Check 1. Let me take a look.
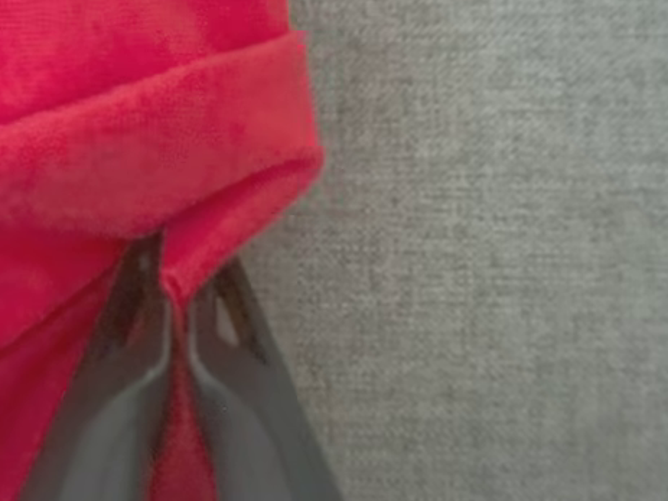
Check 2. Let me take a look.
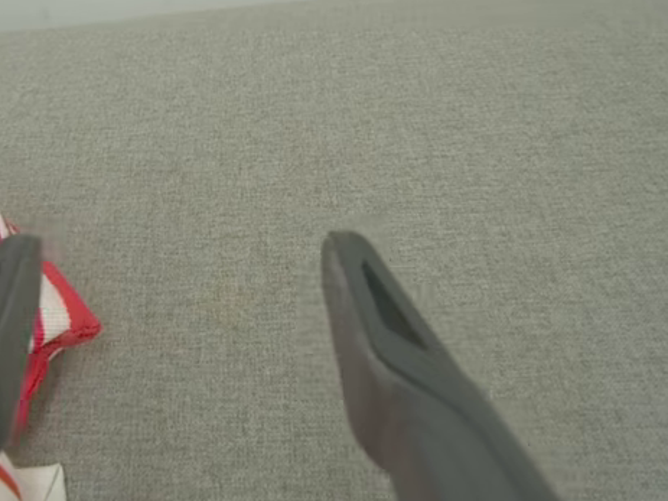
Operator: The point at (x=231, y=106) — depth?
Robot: 0.294 meters
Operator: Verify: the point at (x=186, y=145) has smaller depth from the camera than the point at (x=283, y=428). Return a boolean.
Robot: False
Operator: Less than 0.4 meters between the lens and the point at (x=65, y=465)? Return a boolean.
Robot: True
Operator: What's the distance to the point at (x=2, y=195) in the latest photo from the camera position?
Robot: 0.254 meters
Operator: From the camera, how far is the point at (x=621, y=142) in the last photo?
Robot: 0.275 meters
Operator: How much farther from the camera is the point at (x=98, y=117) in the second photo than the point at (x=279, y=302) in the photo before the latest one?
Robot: 0.188 meters
